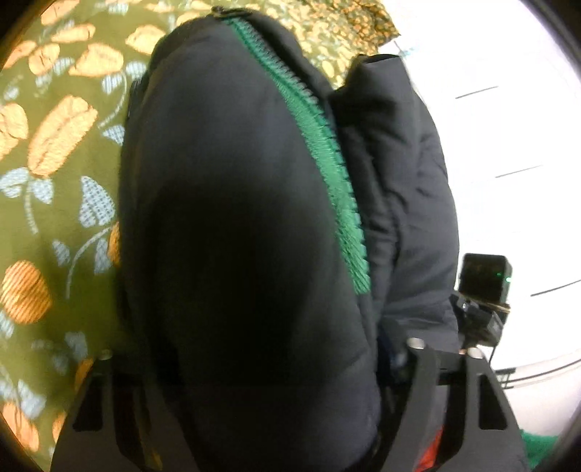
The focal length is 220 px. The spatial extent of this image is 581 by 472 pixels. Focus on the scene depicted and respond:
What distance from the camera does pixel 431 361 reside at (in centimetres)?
6.1

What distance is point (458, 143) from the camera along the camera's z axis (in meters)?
1.115

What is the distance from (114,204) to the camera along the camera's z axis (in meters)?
0.083

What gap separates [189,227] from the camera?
65 mm

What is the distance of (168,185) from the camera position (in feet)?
0.224

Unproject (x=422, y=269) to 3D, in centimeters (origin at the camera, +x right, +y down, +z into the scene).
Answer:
(8.3, 1.7, 12.0)

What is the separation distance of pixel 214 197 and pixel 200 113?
0.123 ft

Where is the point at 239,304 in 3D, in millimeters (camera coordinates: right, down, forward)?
(-14, 18, 61)

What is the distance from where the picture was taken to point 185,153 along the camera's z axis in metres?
0.069

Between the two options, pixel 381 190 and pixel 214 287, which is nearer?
pixel 214 287

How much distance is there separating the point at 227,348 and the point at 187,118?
0.083 m

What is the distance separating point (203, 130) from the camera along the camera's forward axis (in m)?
0.070

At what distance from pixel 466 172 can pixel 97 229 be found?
1.669m

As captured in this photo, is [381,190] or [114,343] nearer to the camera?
[114,343]

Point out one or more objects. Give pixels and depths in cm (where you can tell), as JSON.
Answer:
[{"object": "green zipper", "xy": [320, 138]}, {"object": "dark padded jacket", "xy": [236, 203], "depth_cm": 6.7}]

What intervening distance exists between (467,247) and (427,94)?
1299mm

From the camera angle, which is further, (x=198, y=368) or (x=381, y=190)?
(x=381, y=190)

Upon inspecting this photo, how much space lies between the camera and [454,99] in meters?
1.116
